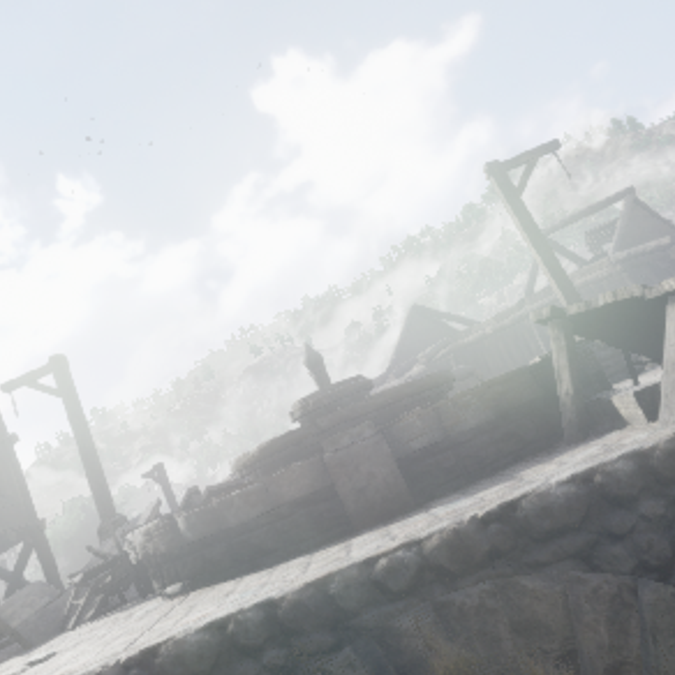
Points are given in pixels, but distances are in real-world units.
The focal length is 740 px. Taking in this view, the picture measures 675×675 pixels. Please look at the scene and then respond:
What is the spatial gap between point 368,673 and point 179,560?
170 inches

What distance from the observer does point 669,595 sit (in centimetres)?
402

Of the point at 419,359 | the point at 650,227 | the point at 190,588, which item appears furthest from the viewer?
the point at 419,359

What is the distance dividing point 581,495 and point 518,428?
348 centimetres

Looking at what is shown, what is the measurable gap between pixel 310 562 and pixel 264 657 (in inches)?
76.1

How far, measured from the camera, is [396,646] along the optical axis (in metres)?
3.99

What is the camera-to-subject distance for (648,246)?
32529 mm

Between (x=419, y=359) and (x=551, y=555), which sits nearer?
(x=551, y=555)

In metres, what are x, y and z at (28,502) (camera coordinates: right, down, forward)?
(-9.75, 5.15, 22.55)

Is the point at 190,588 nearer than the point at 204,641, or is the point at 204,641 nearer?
the point at 204,641

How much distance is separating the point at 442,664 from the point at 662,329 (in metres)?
4.52

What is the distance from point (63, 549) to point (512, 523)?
81037 mm

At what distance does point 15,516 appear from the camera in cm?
2210

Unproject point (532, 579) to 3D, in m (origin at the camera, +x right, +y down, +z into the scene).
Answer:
(0.88, 1.13, 4.02)

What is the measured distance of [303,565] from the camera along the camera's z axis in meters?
5.95

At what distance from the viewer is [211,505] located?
7408mm

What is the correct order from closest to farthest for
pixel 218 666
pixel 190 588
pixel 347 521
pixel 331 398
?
1. pixel 218 666
2. pixel 347 521
3. pixel 190 588
4. pixel 331 398

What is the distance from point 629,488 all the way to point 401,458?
3.17 meters

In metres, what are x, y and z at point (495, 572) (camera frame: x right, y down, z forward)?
(0.72, 1.12, 4.05)

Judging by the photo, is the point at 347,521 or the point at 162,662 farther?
the point at 347,521

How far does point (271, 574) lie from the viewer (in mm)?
6208

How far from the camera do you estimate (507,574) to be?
4046mm

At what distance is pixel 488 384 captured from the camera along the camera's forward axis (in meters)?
7.38
